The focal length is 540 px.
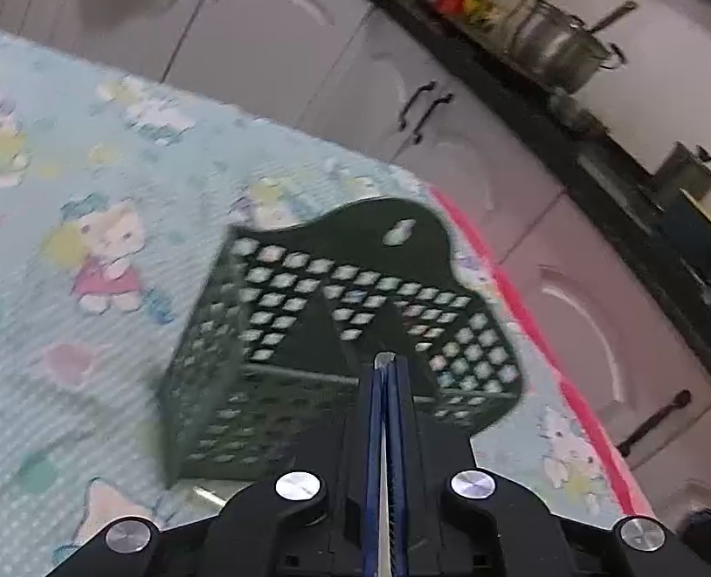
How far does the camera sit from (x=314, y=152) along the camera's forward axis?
2.141 feet

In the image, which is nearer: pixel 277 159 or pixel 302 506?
pixel 302 506

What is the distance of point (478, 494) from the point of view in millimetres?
76

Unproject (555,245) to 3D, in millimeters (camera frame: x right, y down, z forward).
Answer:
(298, -62, 765)

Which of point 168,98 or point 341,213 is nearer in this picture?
point 341,213

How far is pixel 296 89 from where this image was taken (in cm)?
138.6

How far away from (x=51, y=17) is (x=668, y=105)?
1545 mm

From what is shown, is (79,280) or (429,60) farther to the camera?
(429,60)

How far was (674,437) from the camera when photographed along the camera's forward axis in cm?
56.7

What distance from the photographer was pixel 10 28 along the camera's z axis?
3.229 feet

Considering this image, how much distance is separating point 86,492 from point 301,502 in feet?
0.682

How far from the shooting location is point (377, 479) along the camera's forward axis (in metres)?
0.083

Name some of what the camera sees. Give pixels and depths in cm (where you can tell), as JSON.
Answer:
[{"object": "cluttered dark counter", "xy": [616, 157]}, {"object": "dark green perforated basket", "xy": [342, 343], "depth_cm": 25.7}]

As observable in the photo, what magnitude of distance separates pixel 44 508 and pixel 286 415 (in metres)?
0.128

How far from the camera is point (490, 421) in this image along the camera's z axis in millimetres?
308

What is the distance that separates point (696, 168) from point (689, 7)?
560 mm

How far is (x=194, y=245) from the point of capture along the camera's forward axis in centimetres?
40.8

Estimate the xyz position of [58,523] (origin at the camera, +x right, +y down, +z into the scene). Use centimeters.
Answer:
(-13.9, 11.2, 20.7)
